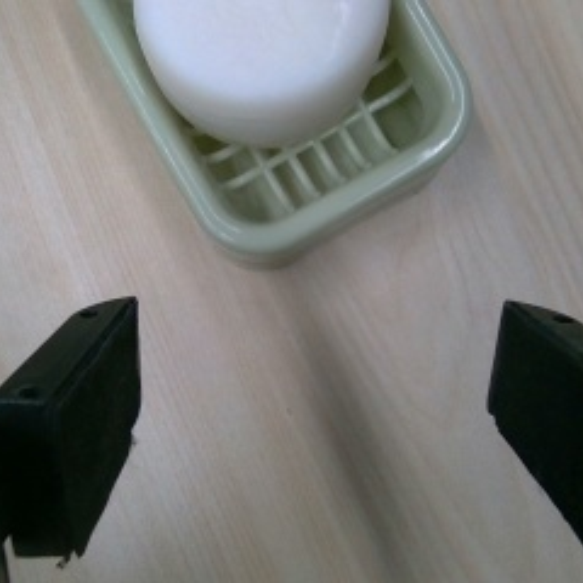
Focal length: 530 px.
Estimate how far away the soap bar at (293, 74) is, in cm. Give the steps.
Physical span ~ 5.4 cm
Edges: (154, 74), (370, 74)
Span in pixels = 370 - 154 = 216 px
Depth = focal length * physical span / span in pixels = 530 * 5.4 / 216 = 13.2 cm
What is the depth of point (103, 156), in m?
0.180
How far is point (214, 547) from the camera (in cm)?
17.6
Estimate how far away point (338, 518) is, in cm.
17.5
